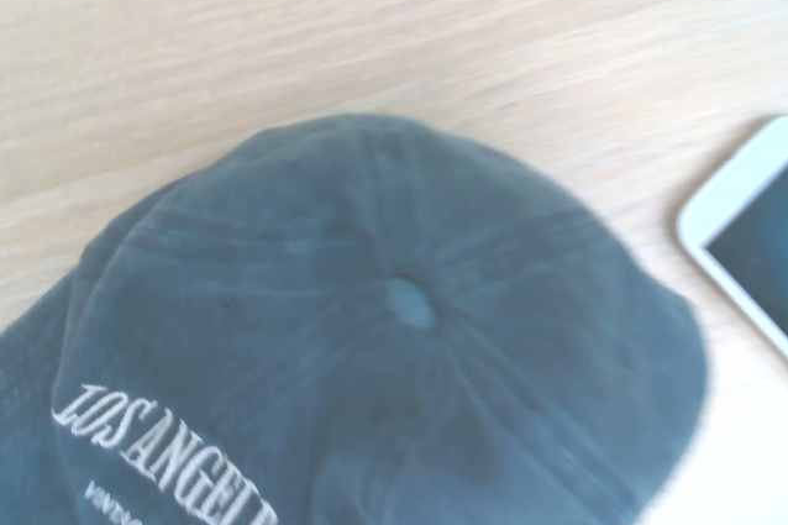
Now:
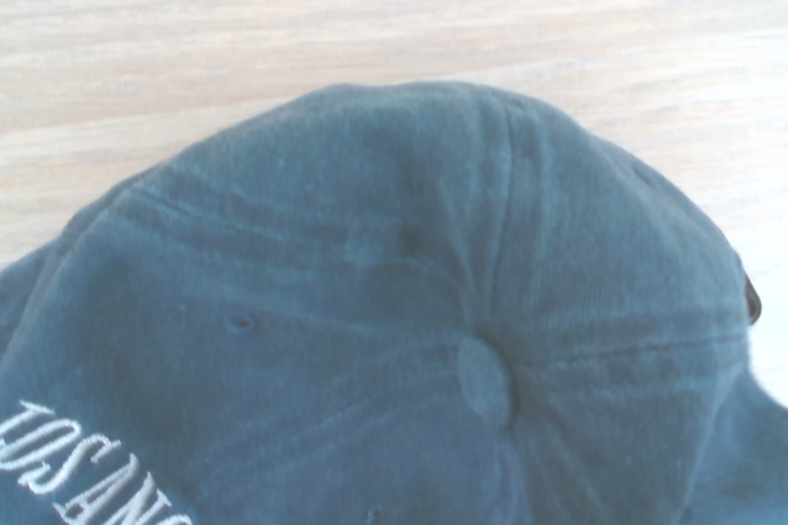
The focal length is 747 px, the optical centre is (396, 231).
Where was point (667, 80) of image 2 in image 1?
[507, 82]
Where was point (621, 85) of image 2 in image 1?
[472, 92]
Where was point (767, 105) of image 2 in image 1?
[587, 89]
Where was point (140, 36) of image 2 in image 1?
[99, 112]
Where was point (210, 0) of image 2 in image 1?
[147, 76]
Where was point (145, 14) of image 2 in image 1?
[100, 94]
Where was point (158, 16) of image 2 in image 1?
[110, 95]
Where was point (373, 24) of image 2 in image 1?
[274, 74]
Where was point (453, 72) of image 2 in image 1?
[341, 101]
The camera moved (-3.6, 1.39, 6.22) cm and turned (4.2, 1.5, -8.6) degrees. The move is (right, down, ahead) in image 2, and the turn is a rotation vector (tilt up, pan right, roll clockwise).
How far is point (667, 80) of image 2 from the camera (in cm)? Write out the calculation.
Same point in image 1: (507, 82)
Lens distortion: small
Without the rotation = (507, 82) rotated by (-4.2, -1.5, 8.6) degrees = (503, 155)
Parallax in x = 503 − 667 = -164 px
Pixels from centre = 503 − 396 = 107 px
Depth = (focal length × move right − pixels from centre × move ahead) ÷ parallax = (747 × (-3.6) − 107 × 6.22) ÷ (-164) = (-2689.2 − 665.54) ÷ (-164) = -3354.74 ÷ (-164) = 20.5 cm
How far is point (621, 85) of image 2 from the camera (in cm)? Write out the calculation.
Same point in image 1: (472, 92)
Lens distortion: small
Without the rotation = (472, 92) rotated by (-4.2, -1.5, 8.6) degrees = (467, 159)
Parallax in x = 467 − 621 = -154 px
Pixels from centre = 467 − 396 = 71 px
Depth = (focal length × move right − pixels from centre × move ahead) ÷ parallax = (747 × (-3.6) − 71 × 6.22) ÷ (-154) = (-2689.2 − 441.62) ÷ (-154) = -3130.82 ÷ (-154) = 20.3 cm
